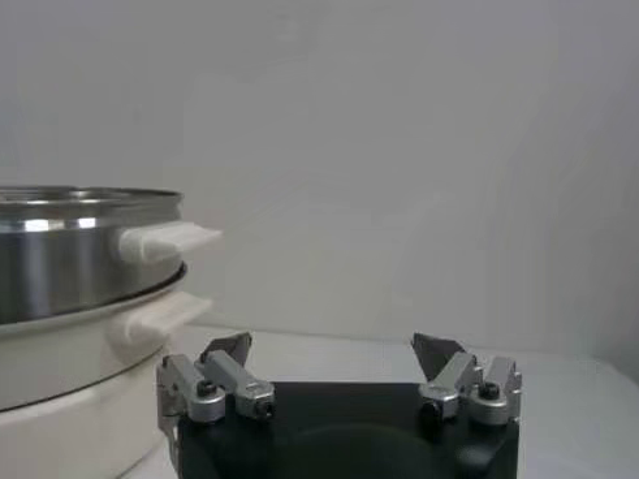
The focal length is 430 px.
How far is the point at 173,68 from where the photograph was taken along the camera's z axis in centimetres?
63.4

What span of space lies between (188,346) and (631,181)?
2.087 feet

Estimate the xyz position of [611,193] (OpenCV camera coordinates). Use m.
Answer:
(0.387, -0.061, 0.567)

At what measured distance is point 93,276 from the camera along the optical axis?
0.286 m

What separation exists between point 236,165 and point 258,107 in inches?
3.60

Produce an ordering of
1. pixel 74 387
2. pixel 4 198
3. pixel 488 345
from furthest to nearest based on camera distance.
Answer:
pixel 488 345 → pixel 4 198 → pixel 74 387

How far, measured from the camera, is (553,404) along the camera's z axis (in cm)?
47.9

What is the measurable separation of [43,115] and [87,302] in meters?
0.546

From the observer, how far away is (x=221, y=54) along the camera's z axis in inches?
24.45

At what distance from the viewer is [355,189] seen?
0.614 metres

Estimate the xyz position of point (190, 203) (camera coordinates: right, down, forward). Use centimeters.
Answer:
(-19.9, -5.5, 65.6)

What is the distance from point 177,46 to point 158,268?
0.431m

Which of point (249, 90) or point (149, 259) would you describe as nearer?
point (149, 259)

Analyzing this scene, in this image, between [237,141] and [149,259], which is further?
[237,141]

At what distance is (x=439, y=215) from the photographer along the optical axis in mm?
602

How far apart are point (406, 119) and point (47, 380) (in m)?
0.506

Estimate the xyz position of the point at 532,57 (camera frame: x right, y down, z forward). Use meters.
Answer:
(0.278, -0.237, 0.557)

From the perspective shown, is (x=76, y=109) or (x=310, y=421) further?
(x=76, y=109)

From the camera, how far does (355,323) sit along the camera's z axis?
0.641m

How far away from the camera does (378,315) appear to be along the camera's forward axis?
0.635 meters

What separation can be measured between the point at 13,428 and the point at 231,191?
0.427m

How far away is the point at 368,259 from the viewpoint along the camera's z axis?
0.625 meters

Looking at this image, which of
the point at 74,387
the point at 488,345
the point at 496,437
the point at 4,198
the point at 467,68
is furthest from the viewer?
the point at 488,345
